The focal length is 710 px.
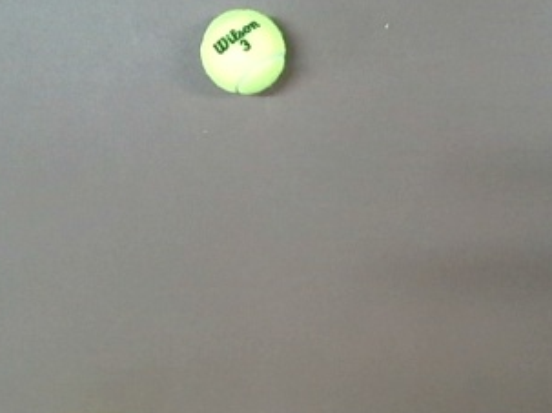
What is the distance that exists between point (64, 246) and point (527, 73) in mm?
446

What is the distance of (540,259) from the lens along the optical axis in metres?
0.627

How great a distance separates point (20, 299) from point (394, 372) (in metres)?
0.358

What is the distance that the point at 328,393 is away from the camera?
2.197 ft

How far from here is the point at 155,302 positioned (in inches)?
26.38

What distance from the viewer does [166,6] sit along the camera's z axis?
24.46 inches

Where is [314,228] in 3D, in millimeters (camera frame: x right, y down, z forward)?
(36, 20, 643)

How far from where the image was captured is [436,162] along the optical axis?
621 mm

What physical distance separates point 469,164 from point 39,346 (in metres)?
0.437

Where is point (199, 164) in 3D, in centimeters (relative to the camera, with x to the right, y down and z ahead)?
(-6.7, -3.8, 64.3)

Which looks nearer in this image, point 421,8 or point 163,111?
point 421,8

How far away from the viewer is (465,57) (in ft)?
1.977

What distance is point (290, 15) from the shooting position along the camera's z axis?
24.08 inches

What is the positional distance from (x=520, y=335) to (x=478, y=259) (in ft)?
0.277

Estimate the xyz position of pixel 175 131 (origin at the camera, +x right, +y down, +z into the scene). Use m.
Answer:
(-0.088, -0.067, 0.640)

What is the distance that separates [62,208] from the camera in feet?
2.175

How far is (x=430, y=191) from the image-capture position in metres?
0.626

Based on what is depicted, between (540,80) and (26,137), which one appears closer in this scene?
(540,80)

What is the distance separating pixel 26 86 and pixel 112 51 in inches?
3.31

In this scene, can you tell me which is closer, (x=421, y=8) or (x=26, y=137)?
(x=421, y=8)

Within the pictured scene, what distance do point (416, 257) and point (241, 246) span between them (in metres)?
0.160
